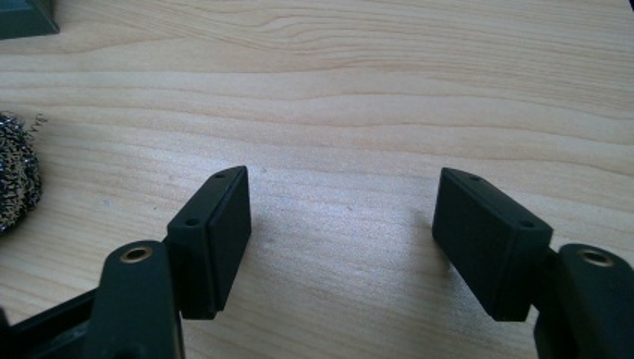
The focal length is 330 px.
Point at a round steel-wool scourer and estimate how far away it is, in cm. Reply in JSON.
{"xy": [20, 184], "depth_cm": 10.2}
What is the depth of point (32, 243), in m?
0.104
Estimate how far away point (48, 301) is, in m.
0.095
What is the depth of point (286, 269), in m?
0.100
